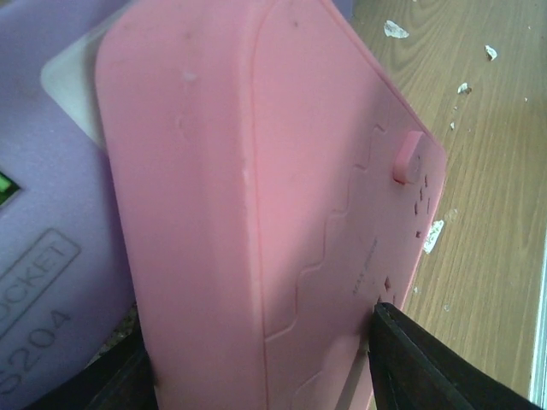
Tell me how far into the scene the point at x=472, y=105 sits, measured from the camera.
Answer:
about 0.227 meters
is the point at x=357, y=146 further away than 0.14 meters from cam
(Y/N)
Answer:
N
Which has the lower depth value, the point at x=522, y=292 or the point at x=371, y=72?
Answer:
the point at x=371, y=72
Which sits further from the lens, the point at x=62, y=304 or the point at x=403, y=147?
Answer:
the point at x=403, y=147
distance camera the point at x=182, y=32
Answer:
about 0.049 meters
